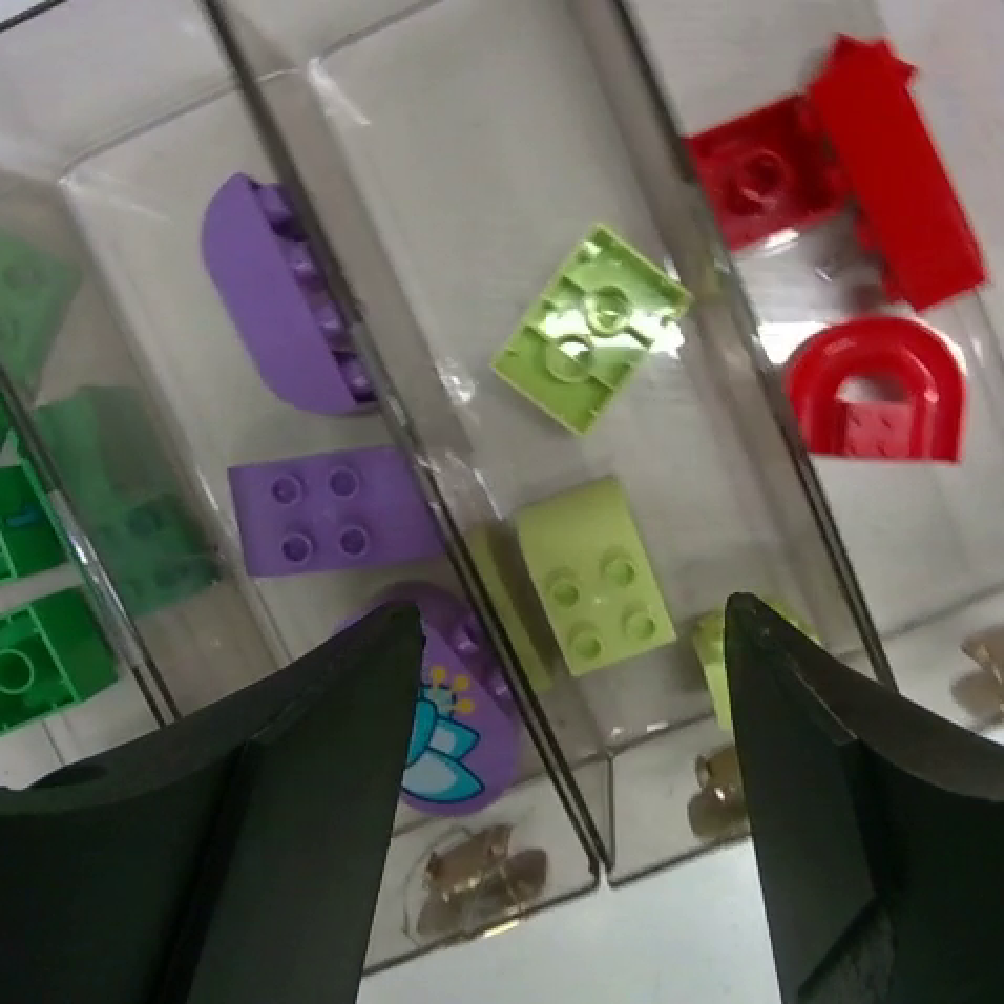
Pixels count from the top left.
Q: With the chunky red lego seen at [897, 353] as the goal, is the required motion of the green curved brick seen at [584, 555] to the left or to the right in the image?
A: right
Q: Up or down in the image: which way must the green curved brick seen at [584, 555] move to reach the chunky red lego seen at [897, 353]?
A: up
Q: Assess: is the green curved brick seen at [584, 555] narrow enough for a finger spread of 1.7 centimetres? Return a boolean.
A: False
